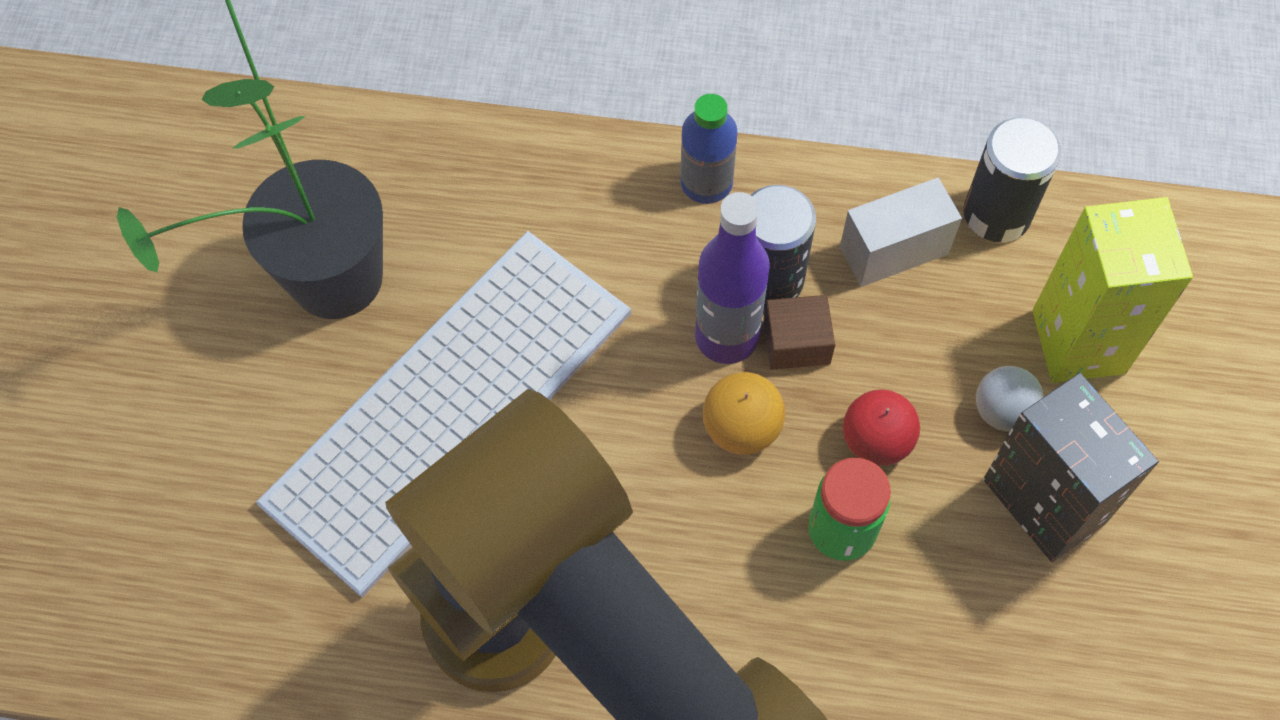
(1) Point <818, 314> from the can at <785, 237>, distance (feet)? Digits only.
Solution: 0.3
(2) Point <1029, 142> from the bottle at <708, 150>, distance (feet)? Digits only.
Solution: 0.9
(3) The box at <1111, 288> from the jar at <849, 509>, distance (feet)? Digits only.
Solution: 0.9
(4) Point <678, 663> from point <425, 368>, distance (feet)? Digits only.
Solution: 2.0
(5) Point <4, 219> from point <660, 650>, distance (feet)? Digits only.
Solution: 3.1
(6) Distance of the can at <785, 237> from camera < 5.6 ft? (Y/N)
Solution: Y
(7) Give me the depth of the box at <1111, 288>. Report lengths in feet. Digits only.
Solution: 3.9
